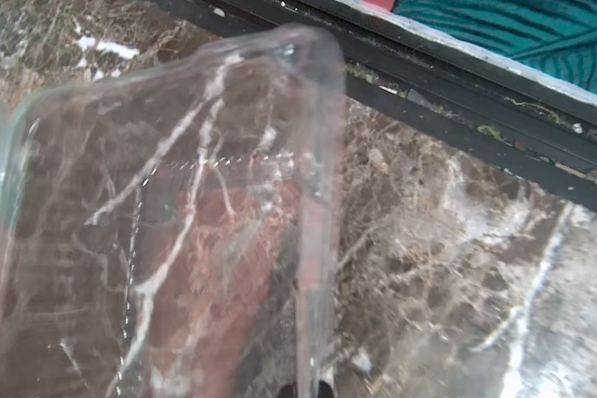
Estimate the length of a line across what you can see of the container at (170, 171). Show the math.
Physical size ≈ 16.9 cm
Edges: (11, 256), (332, 275)
Apparent size = √((332 − 11)² + (275 − 256)²) = 322 px
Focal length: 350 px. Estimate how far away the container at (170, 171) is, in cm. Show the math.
Depth = focal length × physical size / apparent size = 350 × 16.9 / 322 = 18.4 cm
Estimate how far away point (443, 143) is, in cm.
17.3
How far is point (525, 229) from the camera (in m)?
0.160
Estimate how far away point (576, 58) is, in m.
0.199
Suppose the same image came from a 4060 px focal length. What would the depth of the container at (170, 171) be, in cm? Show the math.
Depth = focal length × physical size / apparent size = 4060 × 16.9 / 322 = 213.1 cm
